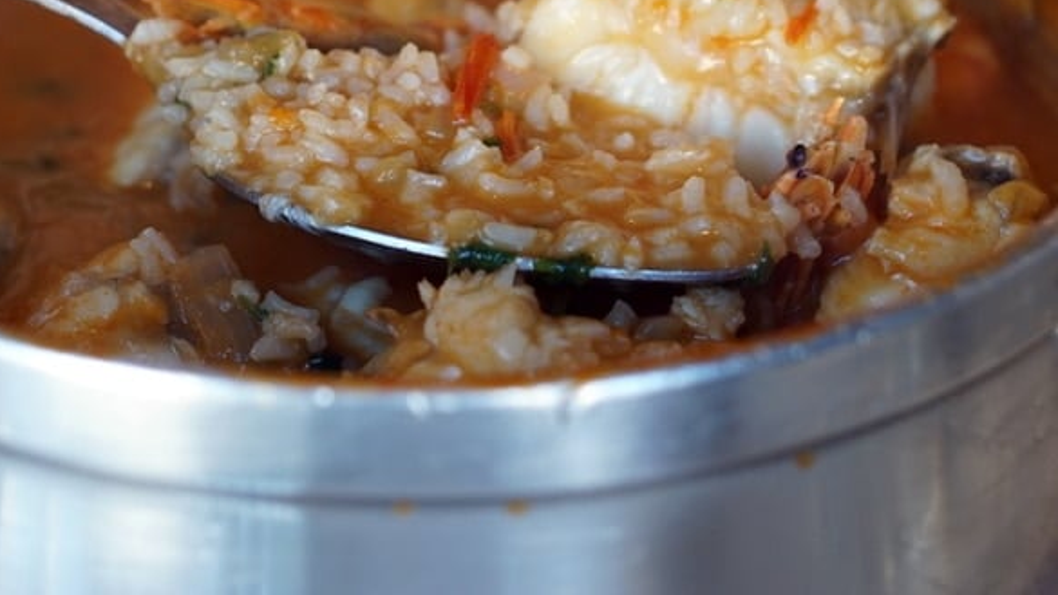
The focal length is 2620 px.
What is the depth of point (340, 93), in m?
0.381
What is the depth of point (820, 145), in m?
0.376
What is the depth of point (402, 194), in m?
0.367
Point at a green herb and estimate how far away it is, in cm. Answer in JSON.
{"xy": [530, 266], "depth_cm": 35.3}
